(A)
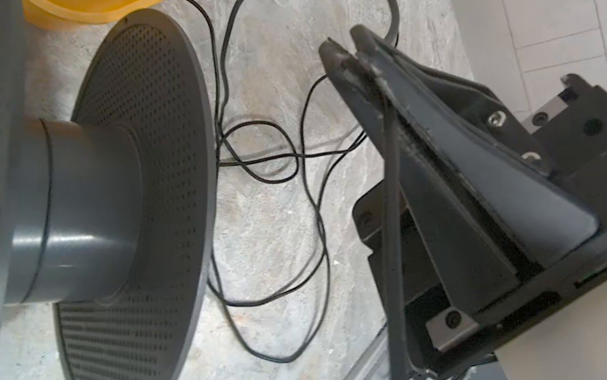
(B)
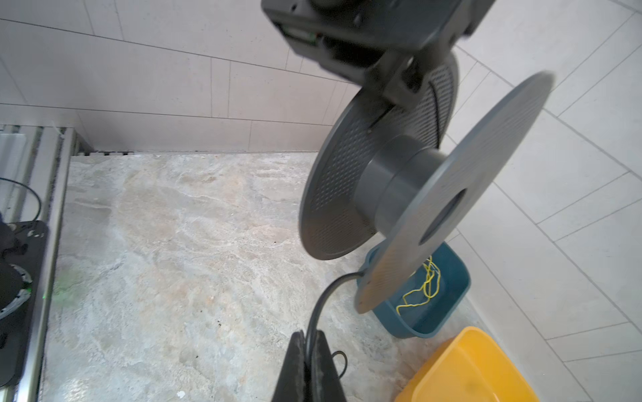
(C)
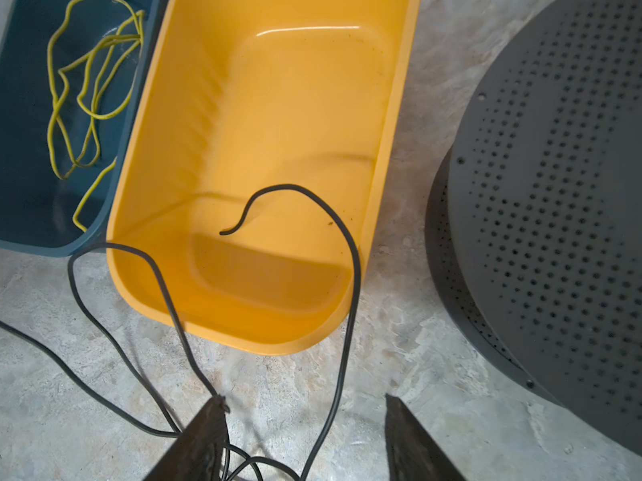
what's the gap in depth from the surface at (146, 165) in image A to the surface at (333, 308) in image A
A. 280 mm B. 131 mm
A. 280 mm
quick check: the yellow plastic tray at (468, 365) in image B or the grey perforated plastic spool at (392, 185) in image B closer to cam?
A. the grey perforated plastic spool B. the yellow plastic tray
A. the grey perforated plastic spool
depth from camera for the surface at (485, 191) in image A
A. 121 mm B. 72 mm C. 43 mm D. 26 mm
A. 121 mm
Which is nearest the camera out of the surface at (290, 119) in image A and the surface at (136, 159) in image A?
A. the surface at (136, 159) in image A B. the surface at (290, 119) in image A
A. the surface at (136, 159) in image A
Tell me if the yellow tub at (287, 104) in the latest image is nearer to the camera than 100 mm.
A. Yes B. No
B. No
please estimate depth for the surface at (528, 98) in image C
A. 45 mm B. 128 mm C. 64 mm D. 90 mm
B. 128 mm
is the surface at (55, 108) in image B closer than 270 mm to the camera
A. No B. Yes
A. No
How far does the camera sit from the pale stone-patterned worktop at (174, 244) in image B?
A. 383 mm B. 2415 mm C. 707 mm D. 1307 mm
A. 383 mm
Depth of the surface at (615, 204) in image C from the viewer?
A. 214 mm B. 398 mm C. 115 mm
C. 115 mm
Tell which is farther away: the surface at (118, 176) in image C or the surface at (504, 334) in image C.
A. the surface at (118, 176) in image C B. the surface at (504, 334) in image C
A. the surface at (118, 176) in image C
